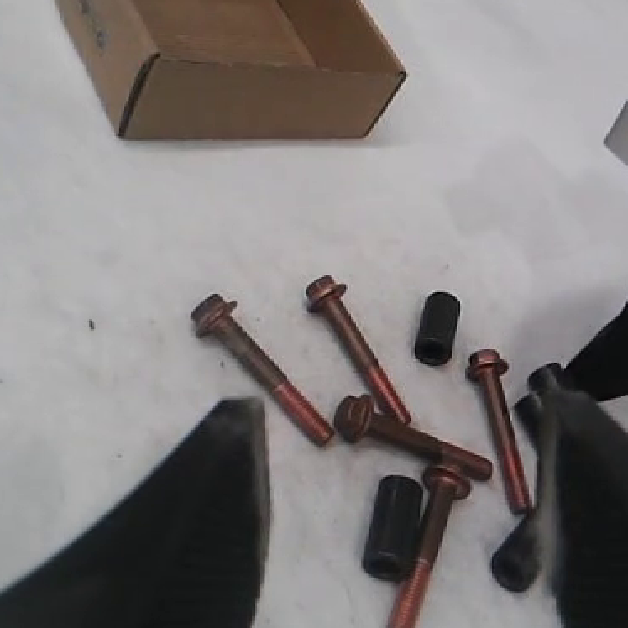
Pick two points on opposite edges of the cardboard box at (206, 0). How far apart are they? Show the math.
True size ≈ 15.8 cm
Edge pixels: (54, 0), (360, 0)
Size in pixels = 360 - 54 = 306 px
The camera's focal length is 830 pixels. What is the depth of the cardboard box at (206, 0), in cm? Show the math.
Distance from the camera = focal length · true size / size in pixels = 830 · 15.8 / 306 = 42.9 cm
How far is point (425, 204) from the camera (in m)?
0.463
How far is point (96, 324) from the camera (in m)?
0.310
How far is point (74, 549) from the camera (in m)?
0.079
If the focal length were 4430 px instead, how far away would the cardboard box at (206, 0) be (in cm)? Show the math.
Distance from the camera = focal length · true size / size in pixels = 4430 · 15.8 / 306 = 228.7 cm
